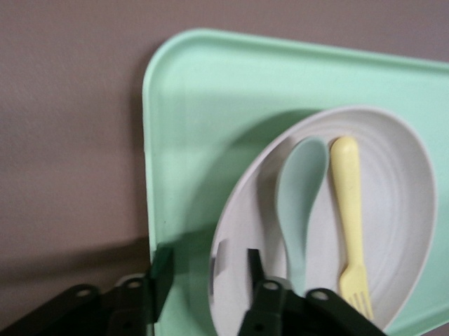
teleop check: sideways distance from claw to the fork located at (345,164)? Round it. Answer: Around 9cm right.
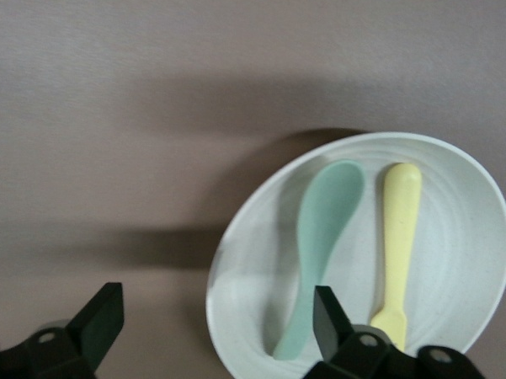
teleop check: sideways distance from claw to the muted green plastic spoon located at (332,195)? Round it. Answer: Around 6cm right.
